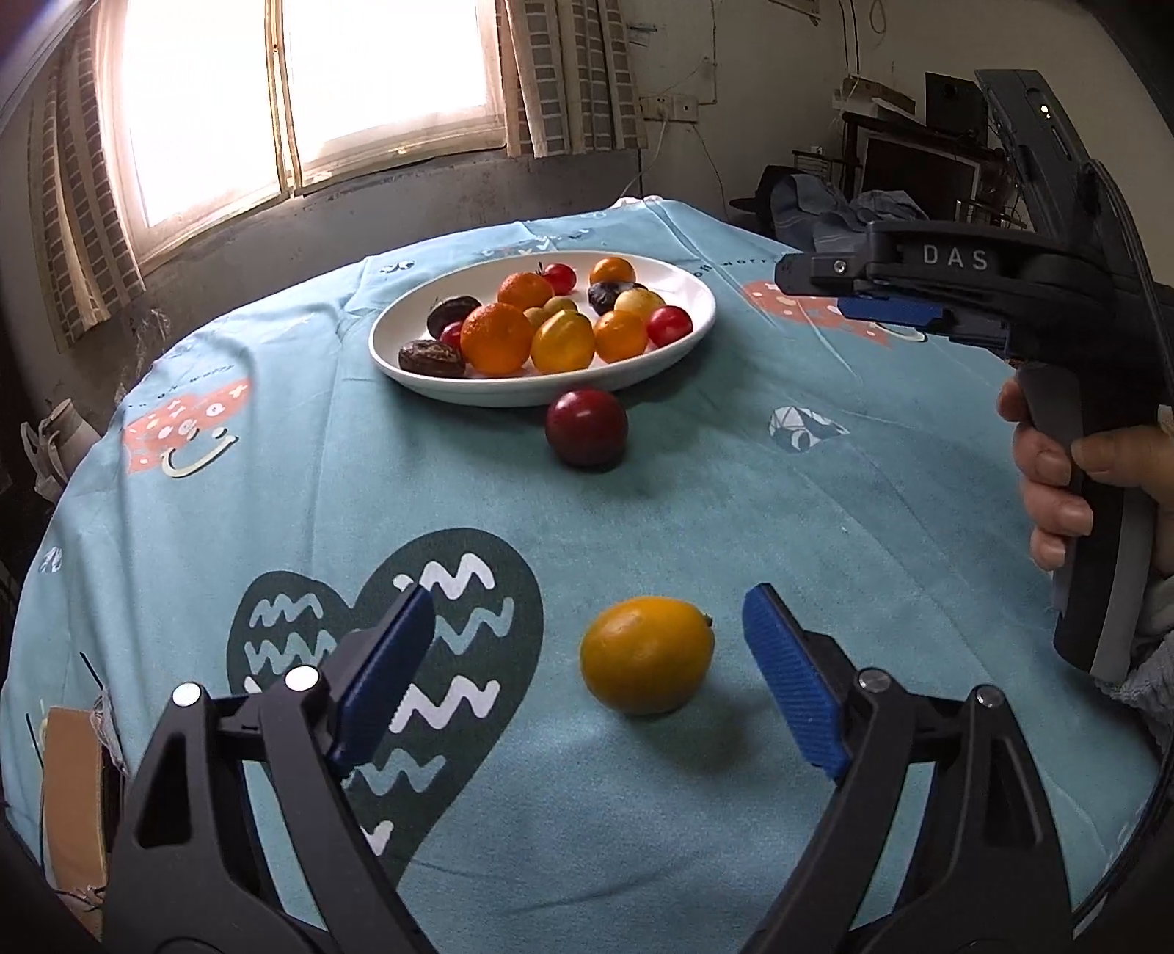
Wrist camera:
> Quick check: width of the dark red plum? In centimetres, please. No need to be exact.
4
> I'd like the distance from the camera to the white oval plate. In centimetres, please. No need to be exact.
23
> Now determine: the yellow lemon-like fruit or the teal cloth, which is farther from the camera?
teal cloth
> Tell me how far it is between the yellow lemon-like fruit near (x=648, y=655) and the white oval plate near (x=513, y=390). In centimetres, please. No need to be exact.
15
